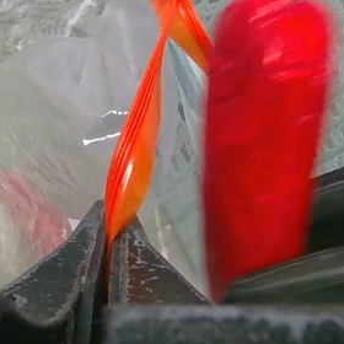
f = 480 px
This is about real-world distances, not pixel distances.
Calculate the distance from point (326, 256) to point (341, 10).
34.6 cm.

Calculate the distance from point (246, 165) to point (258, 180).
0.4 cm.

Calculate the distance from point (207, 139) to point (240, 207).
1.7 cm.

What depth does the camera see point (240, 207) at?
10.8 cm.

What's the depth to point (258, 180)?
10.3 cm.

